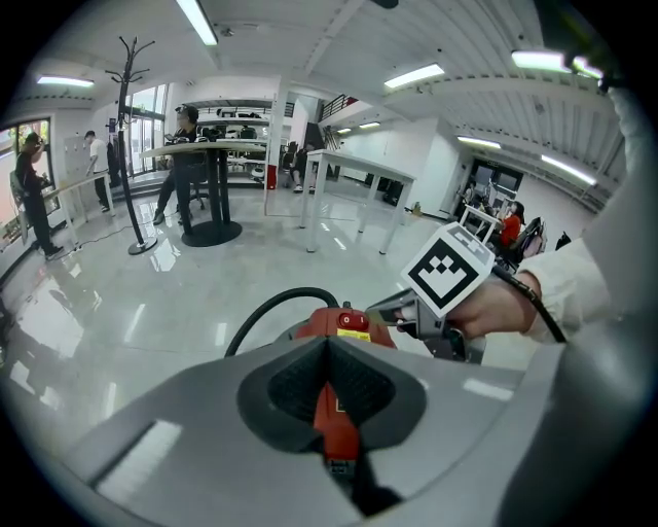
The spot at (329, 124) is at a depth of 188.6 in.
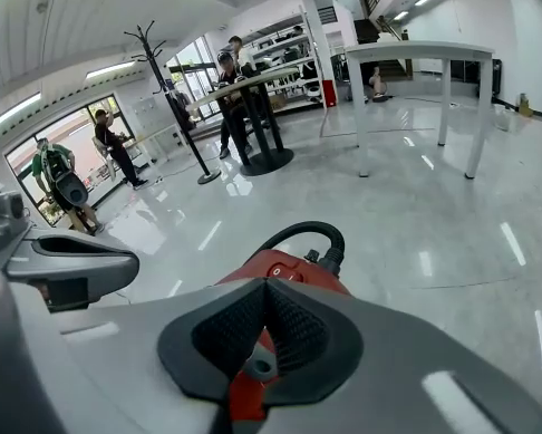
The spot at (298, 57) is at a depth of 85.1 in.
